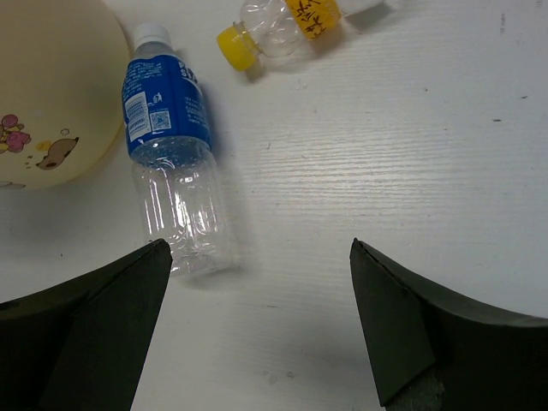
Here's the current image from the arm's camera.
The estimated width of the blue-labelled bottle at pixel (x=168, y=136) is 6.1 cm.
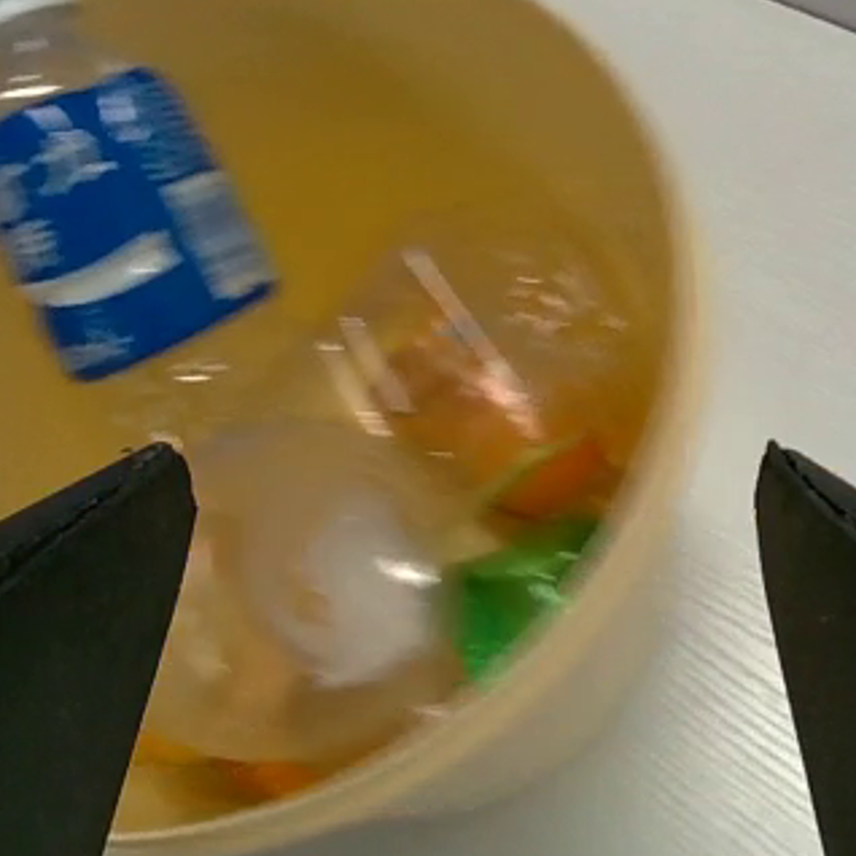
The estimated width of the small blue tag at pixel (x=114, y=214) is 5.9 cm.
